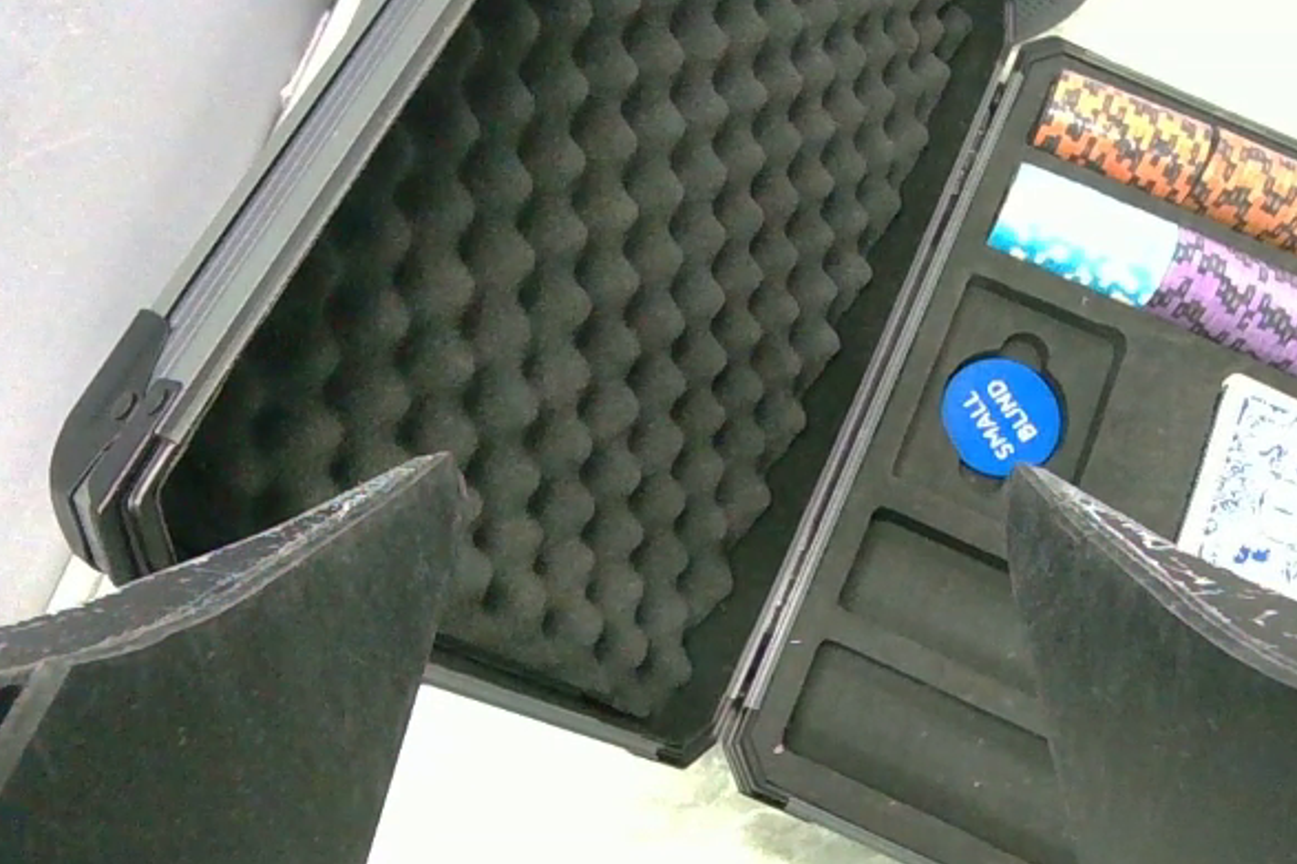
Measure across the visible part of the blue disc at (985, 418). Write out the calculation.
Actual size ≈ 4.8 cm
Endpoints: (946, 432), (1057, 395)
Size in the image = sqrt((1057 - 946)^2 + (432 - 395)^2) = 117 px
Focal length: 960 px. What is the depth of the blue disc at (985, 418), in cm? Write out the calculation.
Depth = focal length * actual size / size in the image = 960 * 4.8 / 117 = 39.4 cm
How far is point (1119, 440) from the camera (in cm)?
36.4
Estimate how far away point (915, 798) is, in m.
0.338
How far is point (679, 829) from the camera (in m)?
0.363
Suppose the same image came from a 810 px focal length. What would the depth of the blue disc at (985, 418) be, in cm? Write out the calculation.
Depth = focal length * actual size / size in the image = 810 * 4.8 / 117 = 33.2 cm
